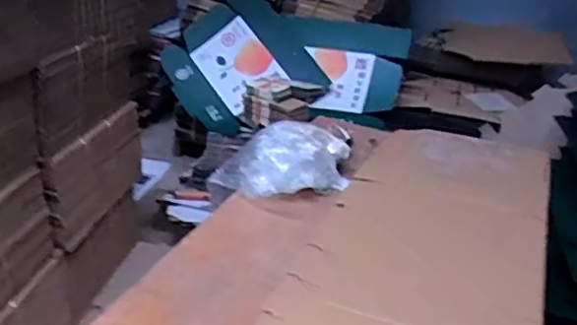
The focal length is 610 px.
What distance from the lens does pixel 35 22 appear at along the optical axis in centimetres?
145.3

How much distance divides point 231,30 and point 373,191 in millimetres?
1515

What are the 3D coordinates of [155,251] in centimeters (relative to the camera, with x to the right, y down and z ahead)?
(-47.9, 32.0, 219.1)

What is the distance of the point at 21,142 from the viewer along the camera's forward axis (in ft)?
4.914

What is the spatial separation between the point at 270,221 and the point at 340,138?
1.057ft

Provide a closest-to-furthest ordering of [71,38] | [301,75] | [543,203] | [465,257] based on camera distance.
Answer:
[543,203]
[465,257]
[71,38]
[301,75]

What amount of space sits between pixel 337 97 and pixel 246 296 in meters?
1.471

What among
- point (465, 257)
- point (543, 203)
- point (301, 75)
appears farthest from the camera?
point (301, 75)

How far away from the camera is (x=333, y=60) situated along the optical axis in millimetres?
2583

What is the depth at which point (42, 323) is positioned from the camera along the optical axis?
5.328 feet

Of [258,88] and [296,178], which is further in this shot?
[258,88]

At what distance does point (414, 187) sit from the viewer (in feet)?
4.838

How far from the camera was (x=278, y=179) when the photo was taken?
50.25 inches

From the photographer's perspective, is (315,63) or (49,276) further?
(315,63)

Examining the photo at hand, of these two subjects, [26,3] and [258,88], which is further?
[258,88]

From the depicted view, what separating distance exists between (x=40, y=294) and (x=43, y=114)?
1.567ft

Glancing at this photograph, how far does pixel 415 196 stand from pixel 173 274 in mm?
634

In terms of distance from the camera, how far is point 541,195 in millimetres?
1328

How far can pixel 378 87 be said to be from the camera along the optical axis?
2.538 metres

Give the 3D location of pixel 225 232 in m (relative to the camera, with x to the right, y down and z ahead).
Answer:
(-0.129, 0.145, 1.256)

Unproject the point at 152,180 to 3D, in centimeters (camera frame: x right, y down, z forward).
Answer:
(-64.9, 8.7, 290.7)

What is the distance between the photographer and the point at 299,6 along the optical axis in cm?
261.5

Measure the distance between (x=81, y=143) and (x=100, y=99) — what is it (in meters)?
0.144
